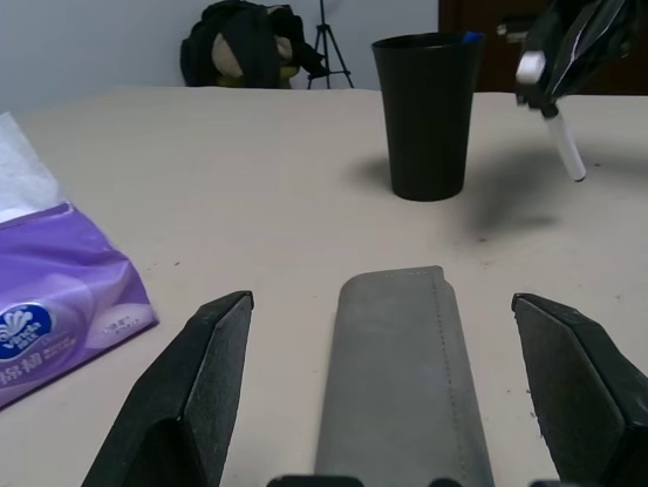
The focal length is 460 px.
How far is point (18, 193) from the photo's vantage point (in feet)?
0.789

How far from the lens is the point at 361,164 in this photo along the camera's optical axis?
450 millimetres

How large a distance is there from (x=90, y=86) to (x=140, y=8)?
0.318 metres

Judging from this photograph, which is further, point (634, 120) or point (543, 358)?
point (634, 120)

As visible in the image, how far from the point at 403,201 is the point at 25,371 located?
27.4cm

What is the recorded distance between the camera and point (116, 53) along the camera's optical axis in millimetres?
1485

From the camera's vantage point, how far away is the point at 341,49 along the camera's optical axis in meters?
2.267

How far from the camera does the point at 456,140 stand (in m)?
0.341

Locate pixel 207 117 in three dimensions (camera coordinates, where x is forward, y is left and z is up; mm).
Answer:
(698, 174, 189)

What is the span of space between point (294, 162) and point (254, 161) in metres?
0.048

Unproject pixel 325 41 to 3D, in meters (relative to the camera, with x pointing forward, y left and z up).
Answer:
(2.217, -0.010, 0.972)

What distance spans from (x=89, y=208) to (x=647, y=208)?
467 mm

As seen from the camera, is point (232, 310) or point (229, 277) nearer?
point (232, 310)

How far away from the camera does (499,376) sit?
0.200 metres

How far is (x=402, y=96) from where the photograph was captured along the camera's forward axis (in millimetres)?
324

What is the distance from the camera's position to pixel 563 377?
89mm

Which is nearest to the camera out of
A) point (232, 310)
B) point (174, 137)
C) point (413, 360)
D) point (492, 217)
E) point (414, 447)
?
point (232, 310)

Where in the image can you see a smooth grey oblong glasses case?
(397, 379)

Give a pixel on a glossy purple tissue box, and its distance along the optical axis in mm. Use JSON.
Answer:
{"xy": [52, 302], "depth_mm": 219}
